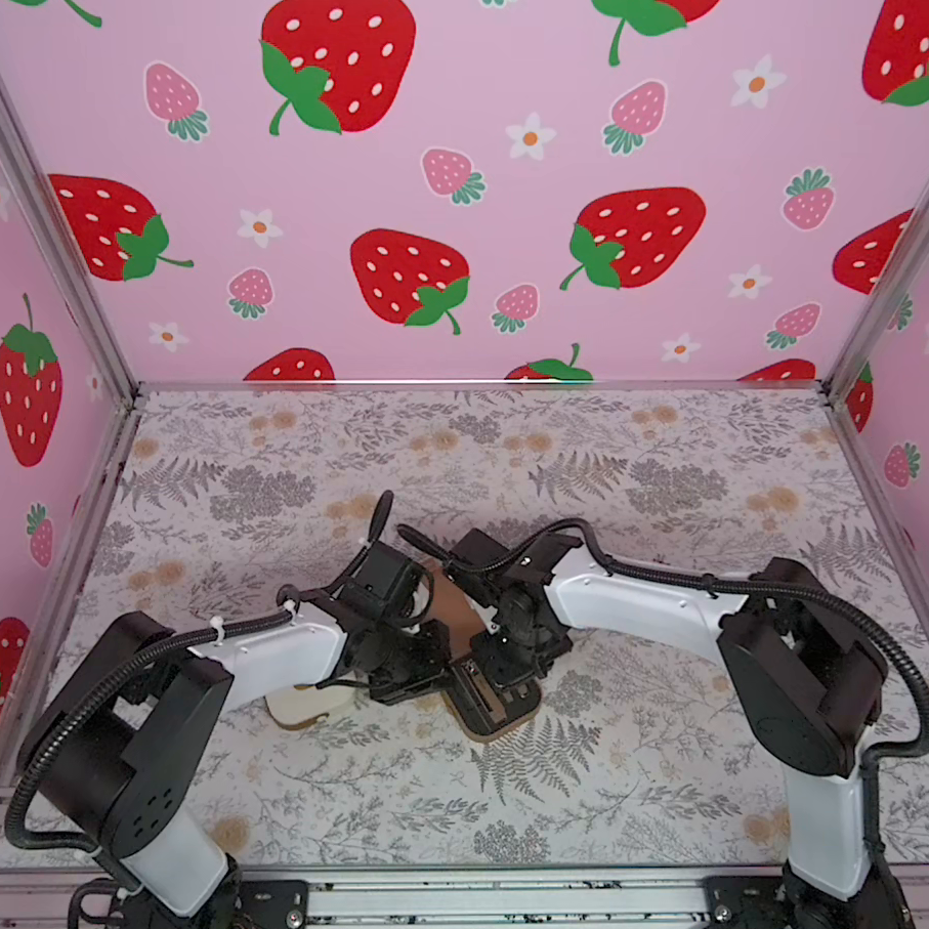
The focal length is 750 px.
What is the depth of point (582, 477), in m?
1.12
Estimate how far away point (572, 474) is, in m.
1.12
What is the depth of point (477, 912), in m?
0.77
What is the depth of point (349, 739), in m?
0.87
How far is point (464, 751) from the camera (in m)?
0.86
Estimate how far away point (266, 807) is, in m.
0.83
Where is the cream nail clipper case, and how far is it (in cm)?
(296, 706), 87.4 cm
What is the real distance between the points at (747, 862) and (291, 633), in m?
0.56
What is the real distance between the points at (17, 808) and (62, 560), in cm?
74.3
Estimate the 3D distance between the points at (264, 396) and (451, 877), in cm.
75.9
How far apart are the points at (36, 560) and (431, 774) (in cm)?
60.2
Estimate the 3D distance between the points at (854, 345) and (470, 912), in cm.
99.7
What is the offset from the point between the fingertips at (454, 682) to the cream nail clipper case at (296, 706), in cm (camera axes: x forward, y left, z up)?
-2.4, 18.5, -2.0
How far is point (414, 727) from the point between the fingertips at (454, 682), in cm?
7.0
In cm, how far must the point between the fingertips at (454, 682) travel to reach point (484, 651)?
9.0
